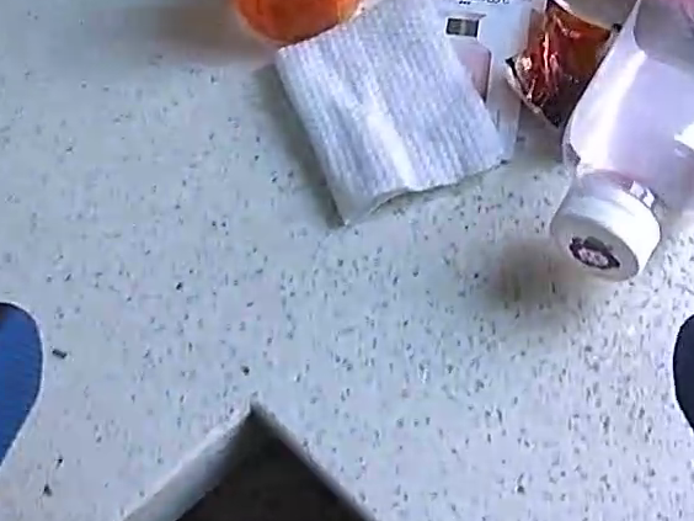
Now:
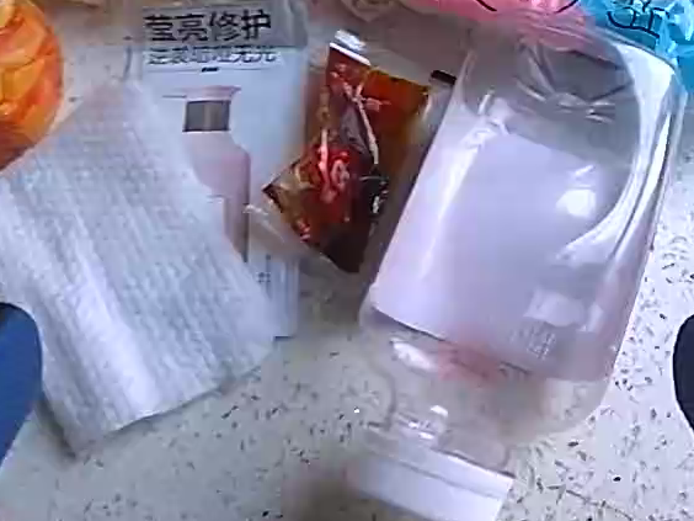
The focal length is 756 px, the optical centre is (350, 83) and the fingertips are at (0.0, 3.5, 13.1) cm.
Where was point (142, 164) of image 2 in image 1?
[421, 40]
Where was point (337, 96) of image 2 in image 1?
[552, 24]
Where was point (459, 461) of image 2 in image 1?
[631, 199]
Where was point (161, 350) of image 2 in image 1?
[422, 152]
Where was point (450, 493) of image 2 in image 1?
[625, 217]
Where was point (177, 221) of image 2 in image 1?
[441, 78]
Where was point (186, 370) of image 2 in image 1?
[437, 166]
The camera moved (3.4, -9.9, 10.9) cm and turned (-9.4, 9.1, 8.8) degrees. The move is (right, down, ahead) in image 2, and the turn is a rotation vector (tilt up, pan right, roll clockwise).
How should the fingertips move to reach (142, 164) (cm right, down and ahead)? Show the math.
Same point in image 1: (421, 40)
Lens distortion: small
Corrected for the turn = (421, 40) rotated by (9.4, -9.1, -8.8) degrees = (284, -88)
Disparity in y = -88 - 164 = -252 px
Pixels from centre = -88 - 83 = -171 px
Depth = (focal length * move down - pixels from centre * move ahead) / disparity = (756 * (-9.9) - (-171) * 10.9) / (-252) = (-7484.4 - (-1863.9)) / (-252) = -5620.5 / (-252) = 22.3 cm
Right of the camera ≈ -6.3 cm
Down from the camera ≈ 2.5 cm
Offset = (right, down, depth) - fingertips = (-6.3, 2.5, 22.3) - (0.0, 3.5, 13.1) = (-6.3, -1.0, 9.2) cm
Between the fingers? no
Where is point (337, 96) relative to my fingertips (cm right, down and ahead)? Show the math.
Same point in image 1: (552, 24)
Lens distortion: small
Corrected for the turn = (552, 24) rotated by (9.4, -9.1, -8.8) degrees = (411, -121)
Disparity in y = -121 - 96 = -217 px
Pixels from centre = -121 - 83 = -204 px
Depth = (focal length * move down - pixels from centre * move ahead) / disparity = (756 * (-9.9) - (-204) * 10.9) / (-217) = (-7484.4 - (-2223.6)) / (-217) = -5260.8 / (-217) = 24.2 cm
Right of the camera = (x - centre x) * depth / focal length = (337 - 350) * 24.2 / 756 = -0.4 cm
Down from the camera = (y - centre y) * depth / focal length = (96 - 83) * 24.2 / 756 = 0.4 cm
Offset = (right, down, depth) - fingertips = (-0.4, 0.4, 24.2) - (0.0, 3.5, 13.1) = (-0.4, -3.1, 11.1) cm
Between the fingers? no
